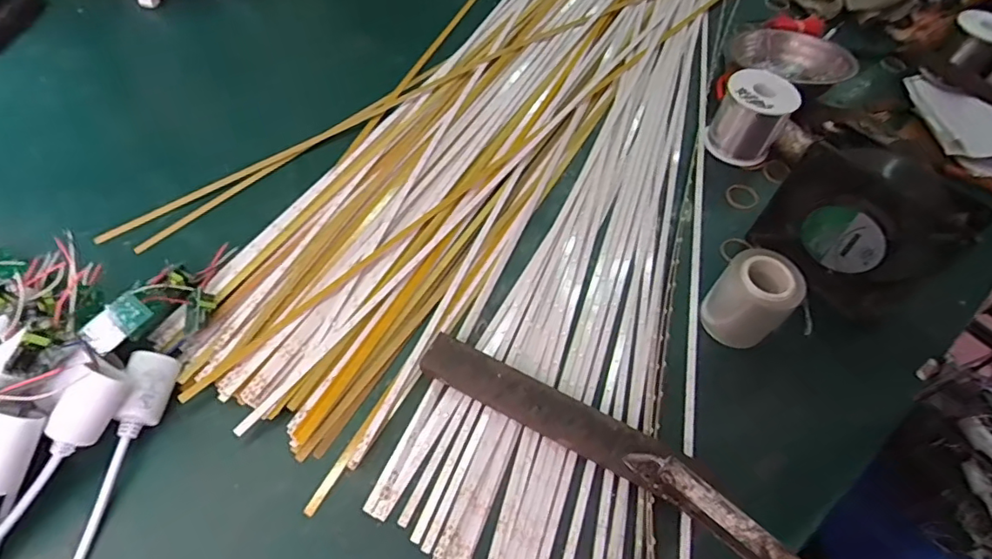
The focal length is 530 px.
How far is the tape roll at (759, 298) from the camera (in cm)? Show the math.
Opposite edges: (711, 337), (788, 259)
Real size ≈ 8.4 cm
Size in pixels = sqrt((788 - 711)^2 + (337 - 259)^2) = 110 px
Distance = focal length * real size / size in pixels = 530 * 8.4 / 110 = 40.5 cm
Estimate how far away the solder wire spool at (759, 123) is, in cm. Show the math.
Opposite edges: (777, 74), (721, 160)
Real size ≈ 10.1 cm
Size in pixels = sqrt((777 - 721)^2 + (160 - 74)^2) = 103 px
Distance = focal length * real size / size in pixels = 530 * 10.1 / 103 = 52.0 cm
